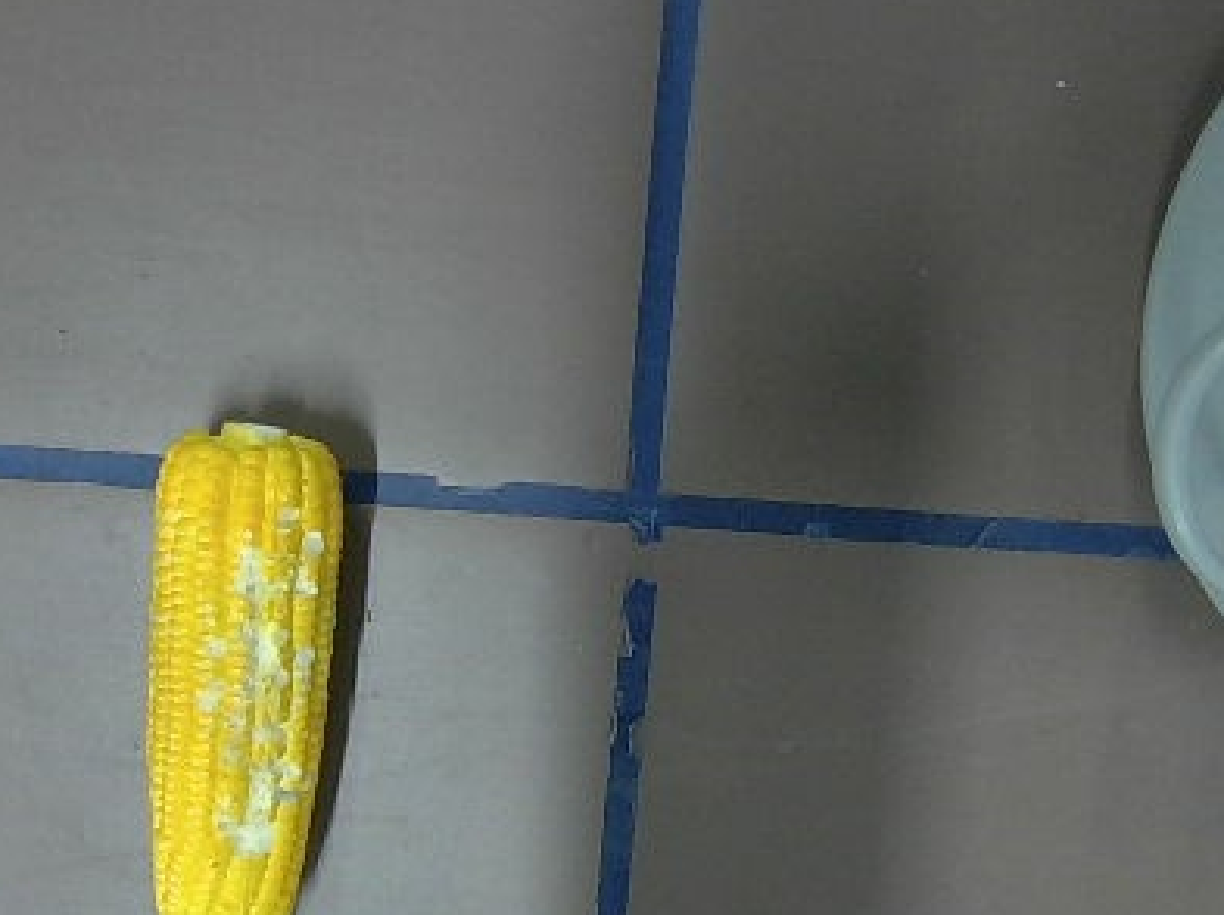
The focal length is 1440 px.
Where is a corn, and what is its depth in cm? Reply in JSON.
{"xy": [247, 499], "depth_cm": 38.7}
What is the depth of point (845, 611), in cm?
44.2
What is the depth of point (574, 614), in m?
0.441
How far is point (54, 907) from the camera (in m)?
0.456
